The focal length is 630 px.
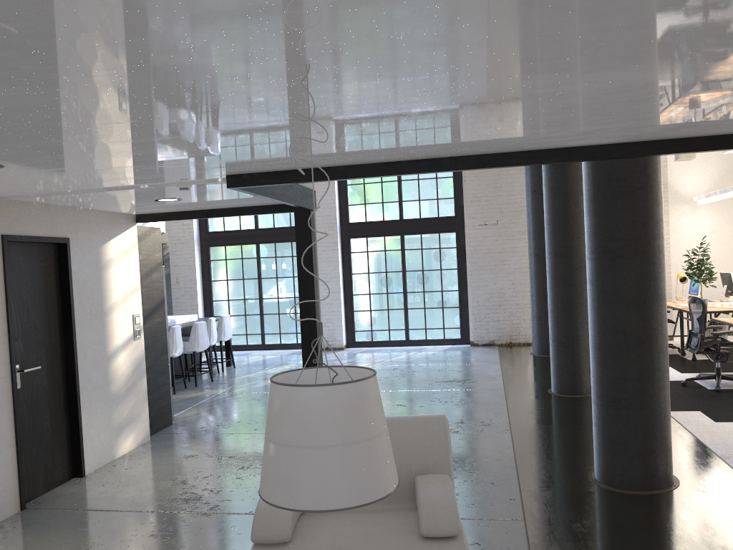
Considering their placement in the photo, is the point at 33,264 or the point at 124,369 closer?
the point at 33,264

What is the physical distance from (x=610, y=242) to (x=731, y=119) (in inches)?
54.1

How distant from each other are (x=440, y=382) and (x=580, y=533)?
4890 millimetres

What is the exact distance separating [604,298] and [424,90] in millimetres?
2724

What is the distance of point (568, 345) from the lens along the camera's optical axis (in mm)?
7428

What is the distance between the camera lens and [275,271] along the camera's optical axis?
13.1m

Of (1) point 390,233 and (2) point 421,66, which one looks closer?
(2) point 421,66

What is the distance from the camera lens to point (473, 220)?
11998mm

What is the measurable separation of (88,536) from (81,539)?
0.06 meters

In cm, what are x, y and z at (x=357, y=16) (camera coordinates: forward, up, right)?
(157, 67, -2)

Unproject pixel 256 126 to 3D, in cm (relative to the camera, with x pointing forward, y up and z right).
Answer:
(273, 68, -47)

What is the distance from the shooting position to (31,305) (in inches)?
194

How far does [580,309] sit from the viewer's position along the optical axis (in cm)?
739

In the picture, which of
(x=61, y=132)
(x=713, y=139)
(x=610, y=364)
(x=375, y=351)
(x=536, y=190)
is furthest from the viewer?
(x=375, y=351)

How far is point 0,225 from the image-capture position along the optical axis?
4.57m

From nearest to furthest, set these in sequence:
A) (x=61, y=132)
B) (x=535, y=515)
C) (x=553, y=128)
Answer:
(x=61, y=132), (x=553, y=128), (x=535, y=515)

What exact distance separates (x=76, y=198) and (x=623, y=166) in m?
3.98

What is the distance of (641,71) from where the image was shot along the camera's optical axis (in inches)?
86.6

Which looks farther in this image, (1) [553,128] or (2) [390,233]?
(2) [390,233]

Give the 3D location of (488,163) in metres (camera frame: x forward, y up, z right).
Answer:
(3.76, 0.72, 0.72)

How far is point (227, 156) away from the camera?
3405 mm

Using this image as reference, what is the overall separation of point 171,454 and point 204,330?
12.3 ft

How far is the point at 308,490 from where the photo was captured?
1770 mm
